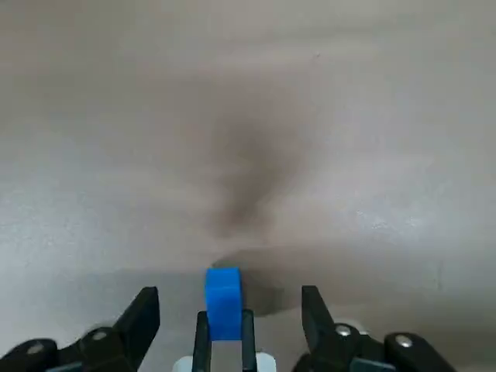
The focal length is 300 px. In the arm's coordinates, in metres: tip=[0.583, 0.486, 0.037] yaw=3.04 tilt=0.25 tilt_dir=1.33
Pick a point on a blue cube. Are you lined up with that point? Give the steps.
Blue cube: at (223, 298)
Going straight down, the gripper lands at: (232, 292)
Error right in the image ≈ -0.005 m
Error up in the image ≈ -0.001 m
Image right, in the arm's axes = (cos(yaw), sin(yaw)) = (cos(3.04), sin(3.04)) = (-0.995, 0.101)
Image up, in the arm's axes = (-sin(yaw), cos(yaw)) = (-0.101, -0.995)
Move = error right × image right + error up × image up = -0.005 × (-0.995, 0.101) + (-0.001) × (-0.101, -0.995) = (0.005, 0.000) m
Goal = tip + move = (0.583, 0.486) + (0.005, 0.000) = (0.588, 0.486) m
Distance to move = √(0.005² + 0.000²) = 0.005 m
Lined up (within 0.02 m)? 0.005 < 0.02, so yes
